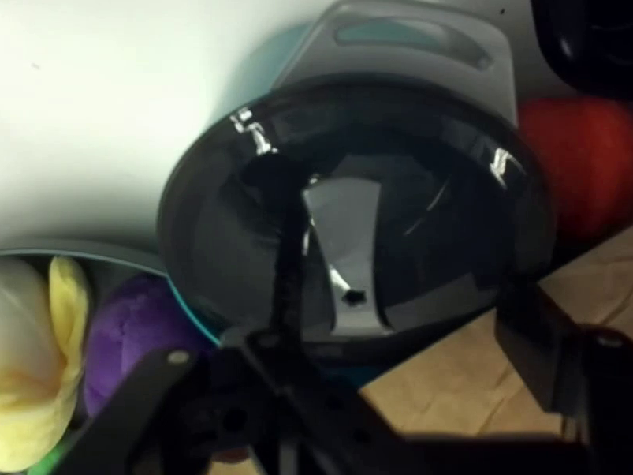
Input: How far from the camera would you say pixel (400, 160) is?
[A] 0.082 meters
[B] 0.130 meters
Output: [B] 0.130 meters
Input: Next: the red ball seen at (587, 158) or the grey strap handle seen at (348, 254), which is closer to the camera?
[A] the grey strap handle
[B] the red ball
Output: [A] the grey strap handle
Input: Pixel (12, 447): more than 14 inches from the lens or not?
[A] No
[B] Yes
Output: [A] No
